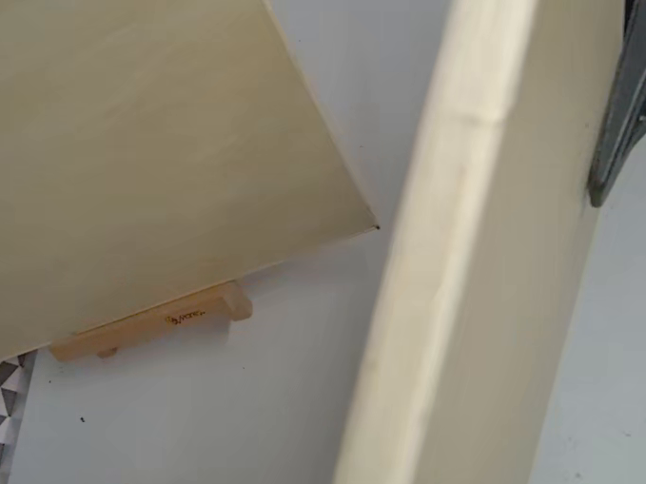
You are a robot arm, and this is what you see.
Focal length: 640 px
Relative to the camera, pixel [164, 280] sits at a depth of 0.457 m.
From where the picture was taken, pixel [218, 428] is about 0.532 m away.
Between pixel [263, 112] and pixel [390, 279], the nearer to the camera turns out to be pixel [390, 279].
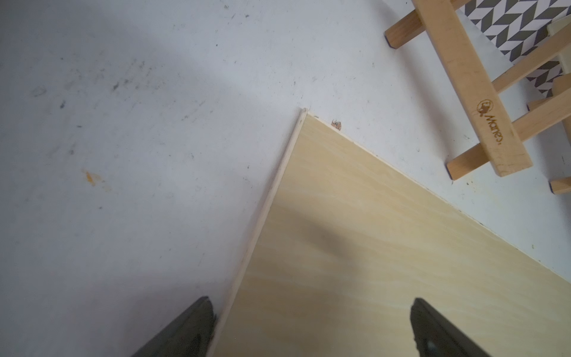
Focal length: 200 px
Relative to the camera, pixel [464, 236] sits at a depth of 0.190 m.
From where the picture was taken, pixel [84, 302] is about 0.081 m away.
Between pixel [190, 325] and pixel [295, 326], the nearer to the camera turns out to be pixel [190, 325].
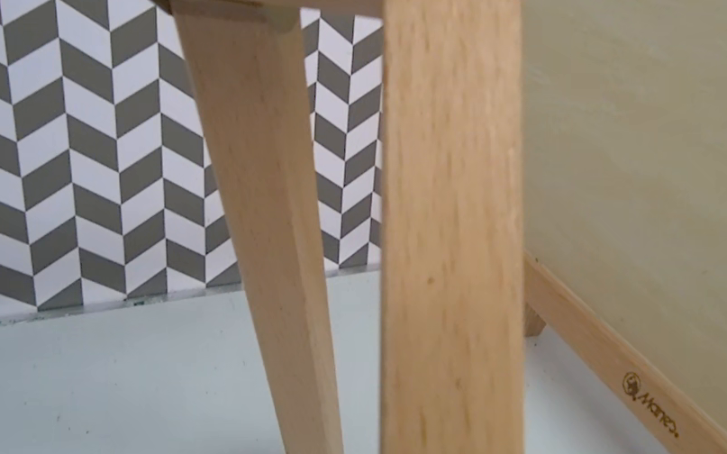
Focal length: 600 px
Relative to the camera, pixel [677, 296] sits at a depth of 0.288 m.
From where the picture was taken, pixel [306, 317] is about 0.183 m away.
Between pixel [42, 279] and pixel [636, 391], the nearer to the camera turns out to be pixel [636, 391].
